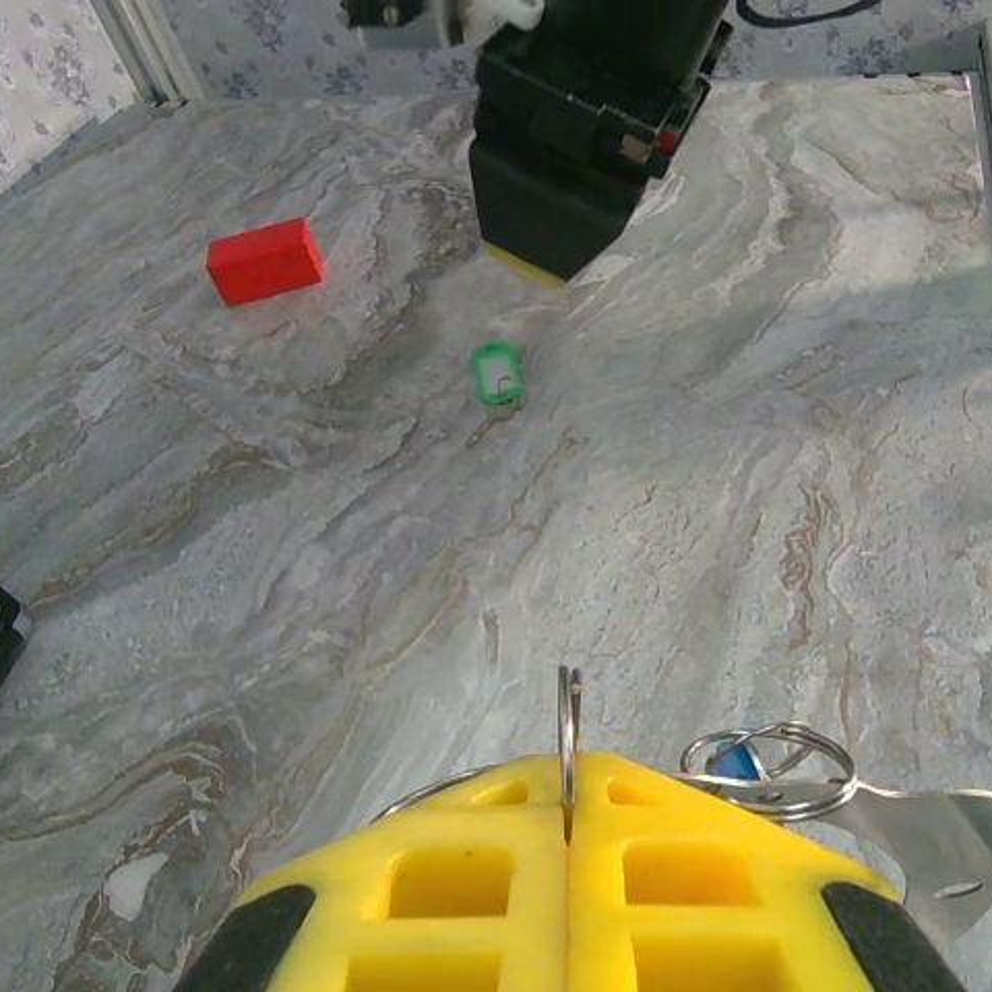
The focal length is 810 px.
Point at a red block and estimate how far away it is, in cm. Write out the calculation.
Location: (273, 259)
Edge pixels: (212, 277), (317, 247)
Apparent size = √((317 - 212)² + (277 - 247)²) = 109 px
Actual size ≈ 6.4 cm
Distance from the camera = focal length · actual size / apparent size = 810 · 6.4 / 109 = 47.6 cm
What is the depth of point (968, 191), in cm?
45.4
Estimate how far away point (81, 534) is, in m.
0.384
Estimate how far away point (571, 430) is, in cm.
37.9
